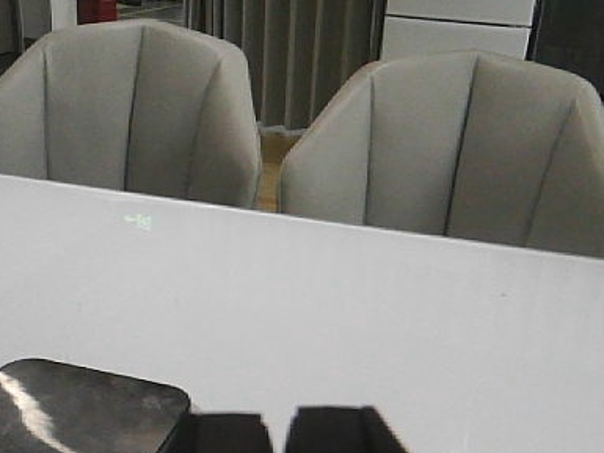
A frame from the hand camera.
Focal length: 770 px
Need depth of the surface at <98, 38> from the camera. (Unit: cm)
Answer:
126 cm
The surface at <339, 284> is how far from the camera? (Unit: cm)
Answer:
76 cm
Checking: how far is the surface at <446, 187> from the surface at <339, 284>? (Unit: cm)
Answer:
47 cm
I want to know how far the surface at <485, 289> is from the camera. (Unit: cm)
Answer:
77 cm
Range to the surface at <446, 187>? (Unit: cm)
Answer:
118 cm
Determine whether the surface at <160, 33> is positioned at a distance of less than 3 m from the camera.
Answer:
yes
